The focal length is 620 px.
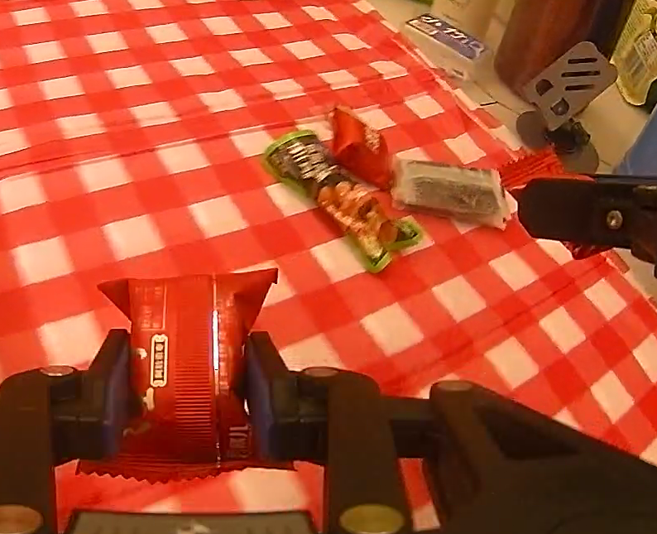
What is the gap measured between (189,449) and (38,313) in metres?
0.203

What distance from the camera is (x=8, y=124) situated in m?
0.377

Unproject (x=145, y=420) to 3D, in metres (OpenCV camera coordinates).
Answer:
(-0.040, 0.035, 0.132)

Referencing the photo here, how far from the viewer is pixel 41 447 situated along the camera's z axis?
75 millimetres

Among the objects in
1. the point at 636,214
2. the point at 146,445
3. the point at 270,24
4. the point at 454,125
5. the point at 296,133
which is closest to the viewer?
the point at 146,445

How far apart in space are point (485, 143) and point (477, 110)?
5.2cm

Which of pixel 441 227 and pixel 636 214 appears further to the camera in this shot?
pixel 441 227

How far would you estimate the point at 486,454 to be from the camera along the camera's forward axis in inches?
3.21

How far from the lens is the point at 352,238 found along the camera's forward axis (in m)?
0.384

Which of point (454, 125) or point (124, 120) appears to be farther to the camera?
point (454, 125)

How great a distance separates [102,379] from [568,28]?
54.9 cm

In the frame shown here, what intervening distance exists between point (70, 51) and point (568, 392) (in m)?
0.450

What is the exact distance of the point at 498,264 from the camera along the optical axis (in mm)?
413

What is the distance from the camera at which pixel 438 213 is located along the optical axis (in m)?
0.425

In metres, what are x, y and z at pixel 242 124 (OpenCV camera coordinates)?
(-0.061, -0.103, 0.437)

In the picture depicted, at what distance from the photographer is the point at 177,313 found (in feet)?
0.478

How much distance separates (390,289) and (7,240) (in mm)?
229

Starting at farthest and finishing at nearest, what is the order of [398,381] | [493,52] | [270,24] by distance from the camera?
[493,52]
[270,24]
[398,381]

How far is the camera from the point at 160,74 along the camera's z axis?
45.8cm

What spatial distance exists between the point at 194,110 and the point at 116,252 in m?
0.148

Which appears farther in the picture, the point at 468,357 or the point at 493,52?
the point at 493,52

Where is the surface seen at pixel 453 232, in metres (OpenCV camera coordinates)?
(0.087, -0.022, 0.422)

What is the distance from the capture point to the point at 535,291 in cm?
40.4
